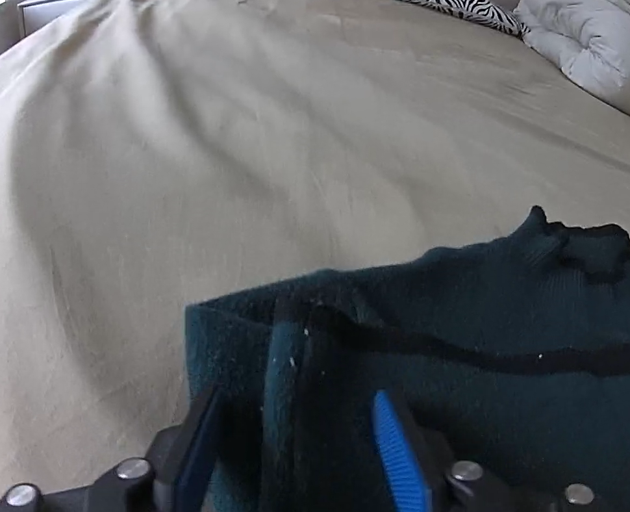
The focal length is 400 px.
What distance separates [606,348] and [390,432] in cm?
16.2

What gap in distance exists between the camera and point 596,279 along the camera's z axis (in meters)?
0.217

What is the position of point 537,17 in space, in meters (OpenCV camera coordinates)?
(0.728, -0.794, 0.980)

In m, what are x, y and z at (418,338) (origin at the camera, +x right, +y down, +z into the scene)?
(0.043, 0.034, 0.158)

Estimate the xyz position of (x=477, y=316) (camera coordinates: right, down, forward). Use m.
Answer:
(0.077, 0.027, 0.175)

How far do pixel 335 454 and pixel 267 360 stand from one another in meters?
0.040

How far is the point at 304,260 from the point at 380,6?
3.288ft

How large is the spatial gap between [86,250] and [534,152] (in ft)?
1.406

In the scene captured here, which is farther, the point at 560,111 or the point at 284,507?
the point at 560,111

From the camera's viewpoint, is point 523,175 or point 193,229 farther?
point 523,175

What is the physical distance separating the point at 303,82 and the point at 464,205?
19.4cm

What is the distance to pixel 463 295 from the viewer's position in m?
0.182

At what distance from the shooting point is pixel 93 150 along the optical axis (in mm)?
216

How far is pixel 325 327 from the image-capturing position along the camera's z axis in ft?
0.475

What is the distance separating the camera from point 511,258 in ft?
0.684

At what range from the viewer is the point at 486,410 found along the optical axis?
0.138 meters

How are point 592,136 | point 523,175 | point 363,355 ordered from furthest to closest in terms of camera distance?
point 592,136, point 523,175, point 363,355

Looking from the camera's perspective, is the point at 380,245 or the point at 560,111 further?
the point at 560,111

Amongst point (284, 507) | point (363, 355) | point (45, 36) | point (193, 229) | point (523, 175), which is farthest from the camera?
point (45, 36)

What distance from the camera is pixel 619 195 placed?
387mm

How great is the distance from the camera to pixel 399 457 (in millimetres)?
86

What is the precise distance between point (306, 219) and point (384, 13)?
882 millimetres

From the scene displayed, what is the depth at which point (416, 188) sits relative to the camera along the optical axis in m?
0.265
